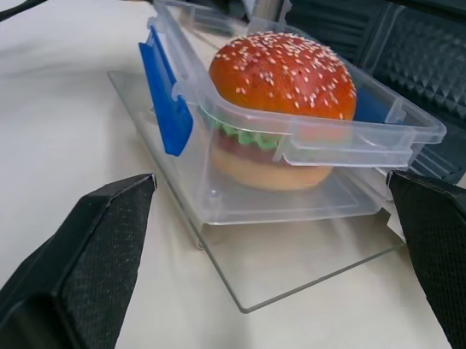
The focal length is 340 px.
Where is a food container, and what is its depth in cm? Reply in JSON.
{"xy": [397, 144], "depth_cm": 18.1}
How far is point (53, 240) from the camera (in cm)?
6.3
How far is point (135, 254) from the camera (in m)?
0.086
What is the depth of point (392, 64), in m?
0.444
